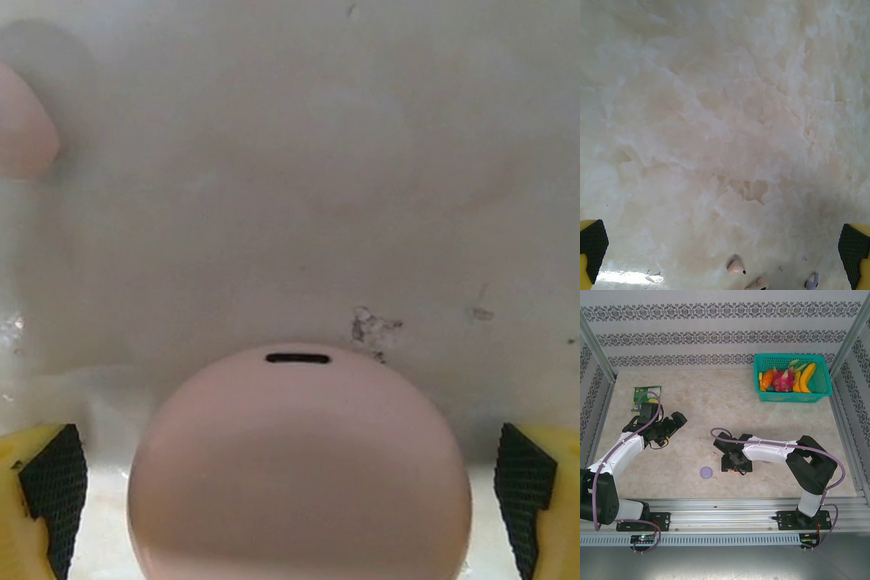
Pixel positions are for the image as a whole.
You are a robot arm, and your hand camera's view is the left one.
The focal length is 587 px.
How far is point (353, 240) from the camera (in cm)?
8.3
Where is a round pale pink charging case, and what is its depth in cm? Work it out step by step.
Pixel: (299, 472)
Endpoints: (134, 462), (463, 462)
Apparent span = 463 − 134 = 329 px
Actual span ≈ 4.6 cm
Distance from the camera = focal length × actual span ÷ apparent span = 587 × 4.6 ÷ 329 = 8.2 cm
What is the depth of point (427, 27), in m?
0.074
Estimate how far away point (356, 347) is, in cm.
8.9
